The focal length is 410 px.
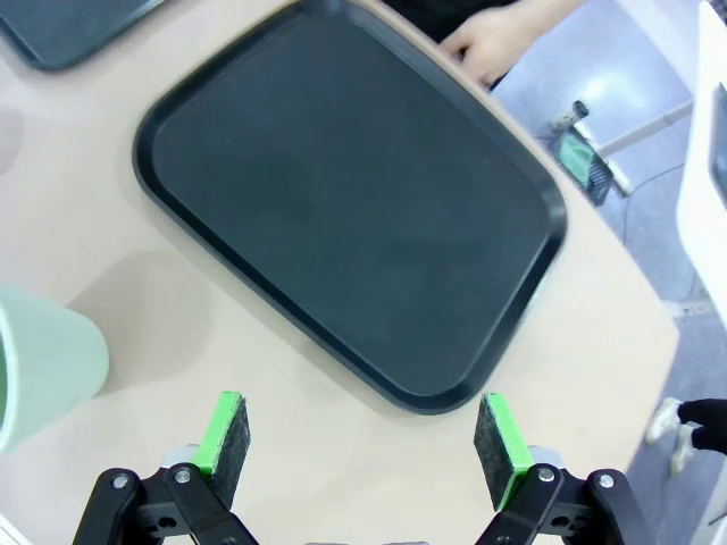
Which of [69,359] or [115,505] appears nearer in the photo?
[115,505]

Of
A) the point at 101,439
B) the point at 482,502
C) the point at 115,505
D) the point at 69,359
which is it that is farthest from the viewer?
the point at 482,502

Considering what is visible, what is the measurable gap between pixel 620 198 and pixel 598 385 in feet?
5.342

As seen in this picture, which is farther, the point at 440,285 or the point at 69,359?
the point at 440,285

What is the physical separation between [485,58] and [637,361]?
38.6 cm

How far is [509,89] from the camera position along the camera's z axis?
1512 mm

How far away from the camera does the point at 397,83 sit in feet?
1.132

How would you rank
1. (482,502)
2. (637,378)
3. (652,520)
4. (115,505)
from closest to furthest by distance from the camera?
(115,505)
(482,502)
(637,378)
(652,520)

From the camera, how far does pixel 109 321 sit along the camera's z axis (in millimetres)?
257

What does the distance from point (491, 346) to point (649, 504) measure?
2.000 metres

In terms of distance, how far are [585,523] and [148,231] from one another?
306 mm

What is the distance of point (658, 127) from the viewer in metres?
1.244

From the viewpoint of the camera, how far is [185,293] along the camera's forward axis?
27.6 centimetres

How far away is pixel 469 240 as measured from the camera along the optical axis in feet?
1.127

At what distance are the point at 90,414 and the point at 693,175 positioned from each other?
0.843 m

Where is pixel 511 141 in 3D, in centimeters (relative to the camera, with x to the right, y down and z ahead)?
(14.3, -13.7, 36.5)

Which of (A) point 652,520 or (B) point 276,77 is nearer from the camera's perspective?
(B) point 276,77

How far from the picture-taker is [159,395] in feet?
0.856

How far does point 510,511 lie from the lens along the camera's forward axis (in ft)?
0.244

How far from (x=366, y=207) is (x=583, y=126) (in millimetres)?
1676

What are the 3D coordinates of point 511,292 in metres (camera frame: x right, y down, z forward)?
(0.131, 0.009, 0.349)

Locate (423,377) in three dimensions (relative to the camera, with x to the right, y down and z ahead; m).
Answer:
(0.046, 0.075, 0.316)

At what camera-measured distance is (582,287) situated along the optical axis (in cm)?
38.1
